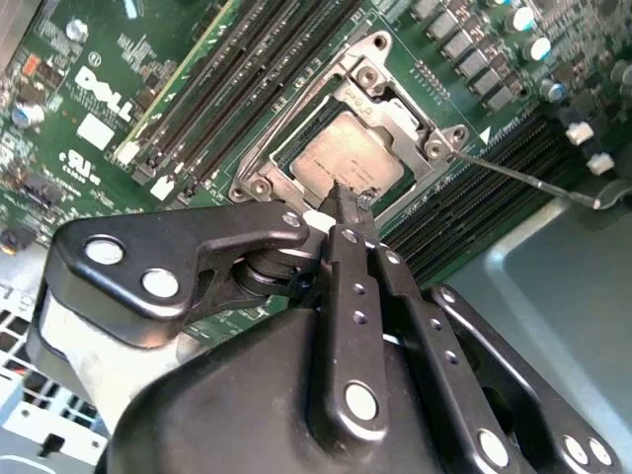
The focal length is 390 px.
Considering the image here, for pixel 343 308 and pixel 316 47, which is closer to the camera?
pixel 343 308

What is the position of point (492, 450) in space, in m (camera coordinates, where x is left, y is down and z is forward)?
(-0.030, 0.036, 0.065)

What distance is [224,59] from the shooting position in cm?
16.1

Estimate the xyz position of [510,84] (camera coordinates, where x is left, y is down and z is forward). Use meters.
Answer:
(-0.086, -0.067, 0.172)

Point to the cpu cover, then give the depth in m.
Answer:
(396,118), 0.168 m

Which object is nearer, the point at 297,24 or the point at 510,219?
the point at 297,24

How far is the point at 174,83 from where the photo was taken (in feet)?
0.462

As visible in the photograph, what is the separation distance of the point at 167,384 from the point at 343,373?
0.028 meters

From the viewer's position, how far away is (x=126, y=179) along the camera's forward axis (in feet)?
0.623

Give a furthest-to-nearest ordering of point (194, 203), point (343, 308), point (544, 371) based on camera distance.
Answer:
point (194, 203), point (544, 371), point (343, 308)

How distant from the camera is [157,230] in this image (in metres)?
0.081

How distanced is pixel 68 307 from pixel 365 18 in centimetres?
15.0

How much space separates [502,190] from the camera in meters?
0.195

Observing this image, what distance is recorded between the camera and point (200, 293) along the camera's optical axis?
9.4cm

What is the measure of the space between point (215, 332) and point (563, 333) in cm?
18.3

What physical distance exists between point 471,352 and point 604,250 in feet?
0.361

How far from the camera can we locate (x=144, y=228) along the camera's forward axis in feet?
0.261

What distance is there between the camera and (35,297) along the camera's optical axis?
0.240m
